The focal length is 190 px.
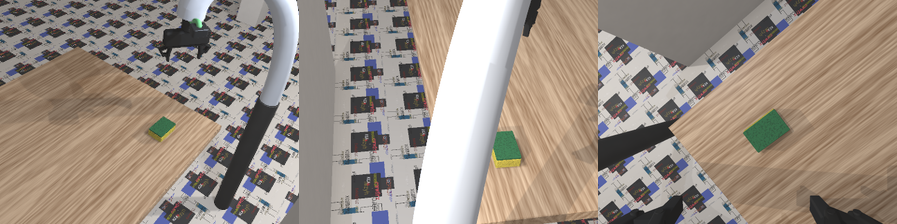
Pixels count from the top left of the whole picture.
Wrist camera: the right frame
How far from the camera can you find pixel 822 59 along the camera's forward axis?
1.387ft

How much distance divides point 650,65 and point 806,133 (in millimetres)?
1166

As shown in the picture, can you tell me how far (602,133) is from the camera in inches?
50.64

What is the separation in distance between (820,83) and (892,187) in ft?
0.99

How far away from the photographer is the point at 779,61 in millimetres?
429

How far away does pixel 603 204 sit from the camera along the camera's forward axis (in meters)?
1.33

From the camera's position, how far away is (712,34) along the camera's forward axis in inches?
41.46

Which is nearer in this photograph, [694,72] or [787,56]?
[787,56]

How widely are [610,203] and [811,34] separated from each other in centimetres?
167.0

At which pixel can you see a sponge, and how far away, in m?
[765,130], 0.413 m

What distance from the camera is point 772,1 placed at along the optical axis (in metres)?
1.15

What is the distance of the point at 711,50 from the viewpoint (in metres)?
1.19

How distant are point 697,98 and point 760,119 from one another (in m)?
0.90

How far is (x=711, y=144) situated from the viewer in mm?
455

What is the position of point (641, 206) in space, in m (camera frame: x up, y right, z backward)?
(-0.667, -0.746, -1.314)

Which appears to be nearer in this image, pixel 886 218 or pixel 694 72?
pixel 886 218

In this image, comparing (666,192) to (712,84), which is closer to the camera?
(712,84)

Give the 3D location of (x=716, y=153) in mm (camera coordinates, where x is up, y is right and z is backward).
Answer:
(-102, -76, -456)
